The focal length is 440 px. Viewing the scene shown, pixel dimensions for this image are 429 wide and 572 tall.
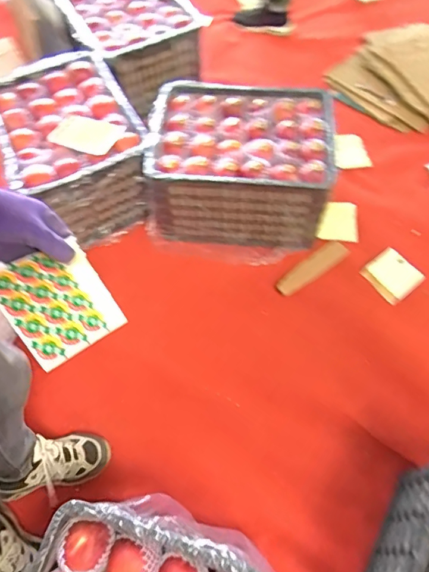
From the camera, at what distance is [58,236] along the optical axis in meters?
0.49

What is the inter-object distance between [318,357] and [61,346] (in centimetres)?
89.9

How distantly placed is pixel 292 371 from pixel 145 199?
62.8 centimetres

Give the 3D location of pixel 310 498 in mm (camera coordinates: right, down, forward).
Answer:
(218, 483, 1058)

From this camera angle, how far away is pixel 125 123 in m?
1.22

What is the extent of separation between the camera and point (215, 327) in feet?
4.21

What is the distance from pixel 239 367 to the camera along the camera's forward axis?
1.22m

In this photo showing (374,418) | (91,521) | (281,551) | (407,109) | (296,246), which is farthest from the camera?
(407,109)

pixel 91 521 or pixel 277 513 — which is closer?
pixel 91 521

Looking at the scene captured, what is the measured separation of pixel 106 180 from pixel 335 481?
3.080 ft

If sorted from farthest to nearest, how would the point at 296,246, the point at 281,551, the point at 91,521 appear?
the point at 296,246 > the point at 281,551 > the point at 91,521

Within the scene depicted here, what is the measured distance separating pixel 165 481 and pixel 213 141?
87.9 cm

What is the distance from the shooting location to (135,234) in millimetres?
1361

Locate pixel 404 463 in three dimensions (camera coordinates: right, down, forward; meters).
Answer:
(0.436, 0.407, 1.064)

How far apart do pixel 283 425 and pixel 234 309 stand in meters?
0.34

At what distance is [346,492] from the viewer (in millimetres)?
1053

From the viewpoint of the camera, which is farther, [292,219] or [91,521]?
[292,219]

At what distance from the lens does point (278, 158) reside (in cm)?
116.6

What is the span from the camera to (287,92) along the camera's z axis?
123.7 cm

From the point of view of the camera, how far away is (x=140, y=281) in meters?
1.32

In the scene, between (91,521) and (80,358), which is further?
(80,358)

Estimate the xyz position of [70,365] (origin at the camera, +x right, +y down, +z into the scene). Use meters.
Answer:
(-0.391, 0.214, 1.214)

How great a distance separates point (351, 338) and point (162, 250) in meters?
0.61
